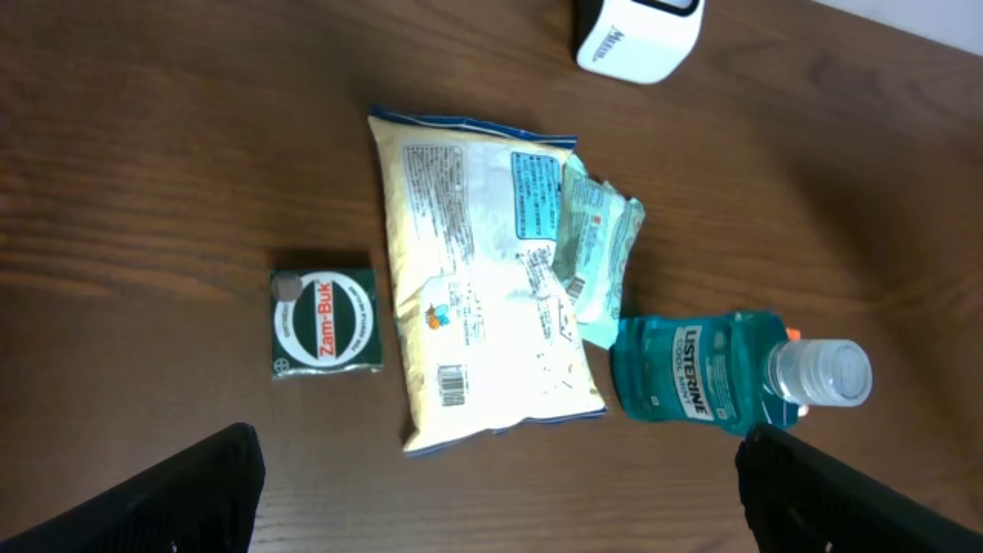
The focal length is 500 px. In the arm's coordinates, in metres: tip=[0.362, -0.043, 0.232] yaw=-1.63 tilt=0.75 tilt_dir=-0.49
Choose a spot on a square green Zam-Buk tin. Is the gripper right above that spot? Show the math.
Square green Zam-Buk tin: pixel (323, 300)
Spot straight below the gripper: (355, 402)
Error right in the picture ≈ -0.025 m
Error up in the picture ≈ 0.060 m
Picture right, in the arm's axes = (cos(yaw), sin(yaw)) = (cos(-1.63), sin(-1.63)) = (-0.059, -0.998)
Picture up, in the arm's axes = (-sin(yaw), cos(yaw)) = (0.998, -0.059)
Move = error right × picture right + error up × picture up = -0.025 × (-0.059, -0.998) + 0.060 × (0.998, -0.059) = (0.061, 0.021) m
Goal = tip + move = (0.362, -0.043) + (0.061, 0.021) = (0.423, -0.022) m
Distance to move = √(0.061² + 0.021²) = 0.065 m
Lined up (within 0.02 m)? 0.065 ≥ 0.02, so no
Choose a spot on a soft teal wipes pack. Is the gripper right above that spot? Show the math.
Soft teal wipes pack: pixel (602, 217)
Spot straight below the gripper: (355, 402)
Error right in the picture ≈ 0.160 m
Error up in the picture ≈ 0.132 m
Picture right, in the arm's axes = (cos(yaw), sin(yaw)) = (cos(-1.63), sin(-1.63)) = (-0.059, -0.998)
Picture up, in the arm's axes = (-sin(yaw), cos(yaw)) = (0.998, -0.059)
Move = error right × picture right + error up × picture up = 0.160 × (-0.059, -0.998) + 0.132 × (0.998, -0.059) = (0.122, -0.167) m
Goal = tip + move = (0.362, -0.043) + (0.122, -0.167) = (0.484, -0.210) m
Distance to move = √(0.122² + (-0.167)²) = 0.207 m
Lined up (within 0.02 m)? 0.207 ≥ 0.02, so no
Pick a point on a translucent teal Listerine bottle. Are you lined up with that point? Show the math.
Translucent teal Listerine bottle: pixel (714, 370)
Spot straight below the gripper: (355, 402)
Error right in the picture ≈ 0.189 m
Error up in the picture ≈ 0.022 m
Picture right, in the arm's axes = (cos(yaw), sin(yaw)) = (cos(-1.63), sin(-1.63)) = (-0.059, -0.998)
Picture up, in the arm's axes = (-sin(yaw), cos(yaw)) = (0.998, -0.059)
Move = error right × picture right + error up × picture up = 0.189 × (-0.059, -0.998) + 0.022 × (0.998, -0.059) = (0.011, -0.190) m
Goal = tip + move = (0.362, -0.043) + (0.011, -0.190) = (0.373, -0.233) m
Distance to move = √(0.011² + (-0.190)²) = 0.190 m
Lined up (within 0.02 m)? 0.190 ≥ 0.02, so no
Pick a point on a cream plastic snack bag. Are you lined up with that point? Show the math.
Cream plastic snack bag: pixel (486, 323)
Spot straight below the gripper: (355, 402)
Error right in the picture ≈ 0.070 m
Error up in the picture ≈ 0.049 m
Picture right, in the arm's axes = (cos(yaw), sin(yaw)) = (cos(-1.63), sin(-1.63)) = (-0.059, -0.998)
Picture up, in the arm's axes = (-sin(yaw), cos(yaw)) = (0.998, -0.059)
Move = error right × picture right + error up × picture up = 0.070 × (-0.059, -0.998) + 0.049 × (0.998, -0.059) = (0.045, -0.073) m
Goal = tip + move = (0.362, -0.043) + (0.045, -0.073) = (0.407, -0.116) m
Distance to move = √(0.045² + (-0.073)²) = 0.086 m
Lined up (within 0.02 m)? 0.086 ≥ 0.02, so no
